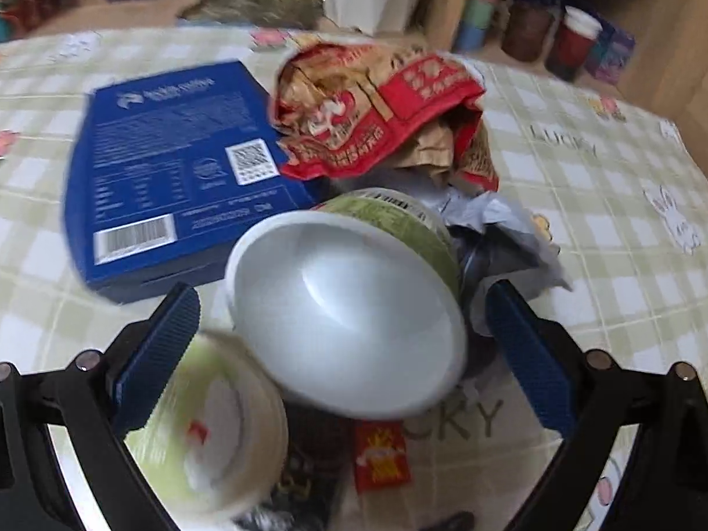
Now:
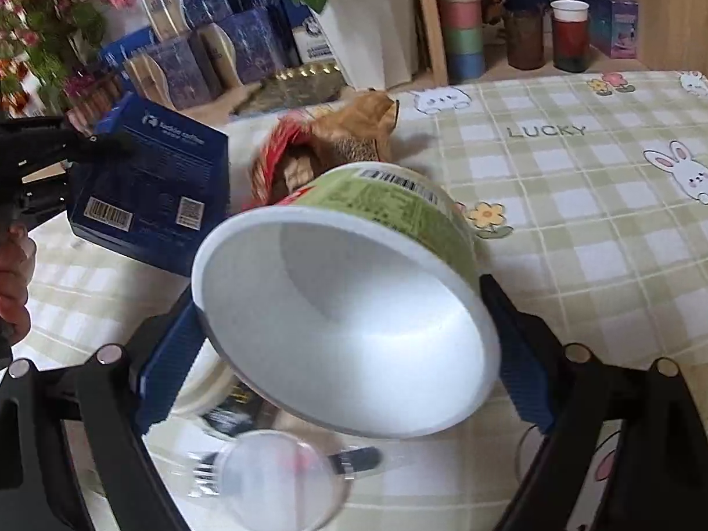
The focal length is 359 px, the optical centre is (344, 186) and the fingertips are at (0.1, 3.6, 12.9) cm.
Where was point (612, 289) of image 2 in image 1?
[639, 324]
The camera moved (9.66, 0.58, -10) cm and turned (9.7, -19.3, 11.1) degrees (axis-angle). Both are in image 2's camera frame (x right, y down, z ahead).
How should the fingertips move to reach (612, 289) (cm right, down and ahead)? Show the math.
Match in image 1: (639, 324)
Lens distortion: too large to triangulate
Depth ≈ 18.0 cm
Right of the camera ≈ 17.7 cm
Down from the camera ≈ 6.8 cm
From the fingertips = (right, down, depth) - fingertips = (17.7, 6.8, 18.0) - (0.1, 3.6, 12.9) = (17.6, 3.2, 5.1) cm
Is that point where the fingertips would close? no
